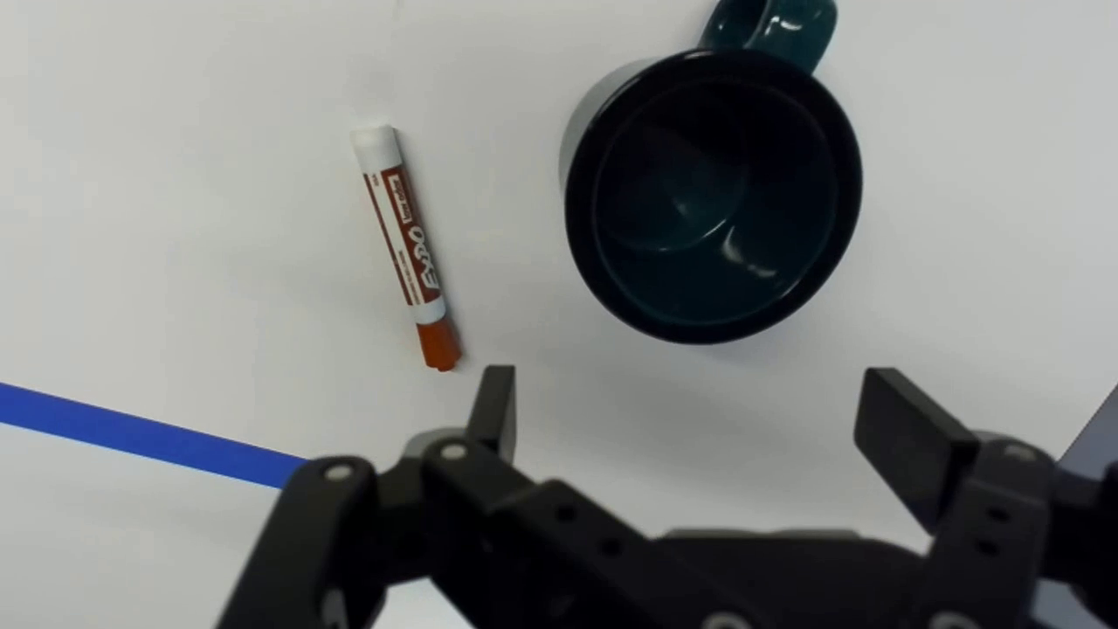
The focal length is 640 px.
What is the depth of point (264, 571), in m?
0.09
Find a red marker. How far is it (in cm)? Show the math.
Pixel: (374, 141)
Endpoints: (370, 128), (445, 370)
Apparent size = sqrt((445 - 370)**2 + (370 - 128)**2) = 253 px
Actual size ~ 11.9 cm
Distance = focal length * actual size / apparent size = 640 * 11.9 / 253 = 30.1 cm
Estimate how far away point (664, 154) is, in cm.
29.2
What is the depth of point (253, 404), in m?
0.33
